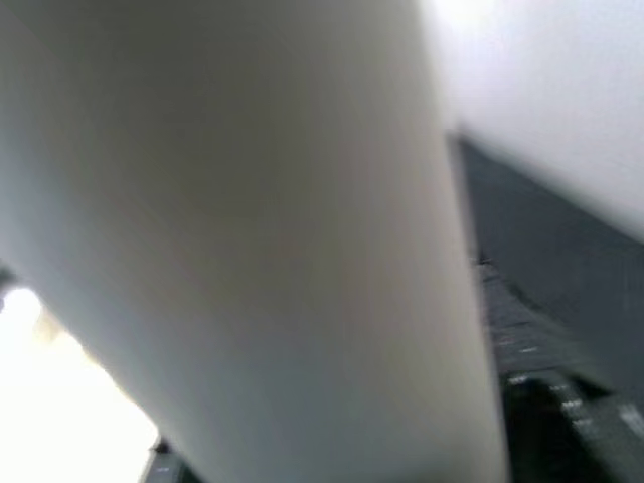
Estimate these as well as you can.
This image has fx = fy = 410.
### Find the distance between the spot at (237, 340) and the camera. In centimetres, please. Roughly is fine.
About 5cm.

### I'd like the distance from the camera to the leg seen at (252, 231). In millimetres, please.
It's 45mm away.

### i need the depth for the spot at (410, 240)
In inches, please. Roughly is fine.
About 2in.

